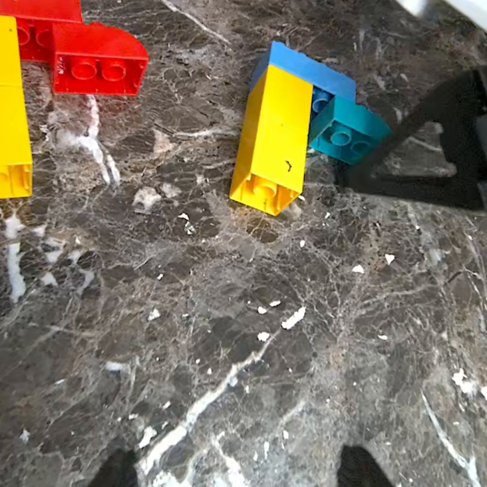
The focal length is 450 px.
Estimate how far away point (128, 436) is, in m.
0.197
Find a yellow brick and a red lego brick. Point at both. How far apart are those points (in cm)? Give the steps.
Yellow brick: pixel (267, 184), depth ≈ 24.8 cm
Red lego brick: pixel (98, 54), depth ≈ 23.0 cm
Gap in the image plane ≈ 10.7 cm
Depth gap = 24.8 - 23.0 = 1.8 cm
Total distance = √(gap in the image plane² + depth gap²) = √(10.7² + 1.8²) = 10.9 cm
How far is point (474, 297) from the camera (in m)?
0.311
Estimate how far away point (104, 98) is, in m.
0.258
